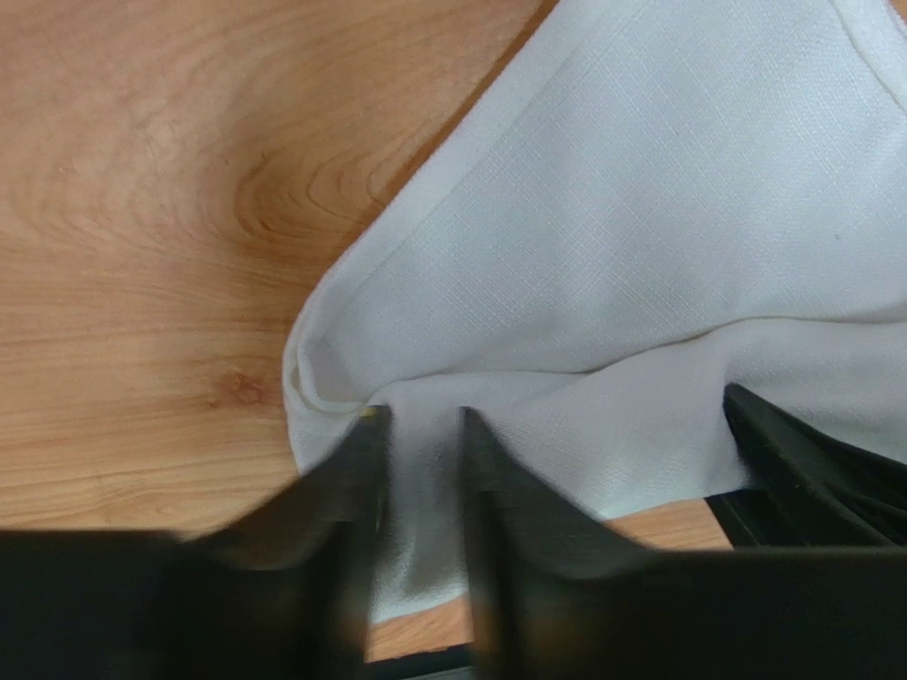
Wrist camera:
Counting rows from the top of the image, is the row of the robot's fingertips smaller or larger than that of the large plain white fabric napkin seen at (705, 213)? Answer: larger
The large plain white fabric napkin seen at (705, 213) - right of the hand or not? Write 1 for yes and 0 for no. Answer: 1
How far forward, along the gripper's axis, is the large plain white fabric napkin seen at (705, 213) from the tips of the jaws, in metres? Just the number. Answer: 0.048
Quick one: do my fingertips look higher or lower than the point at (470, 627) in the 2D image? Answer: higher
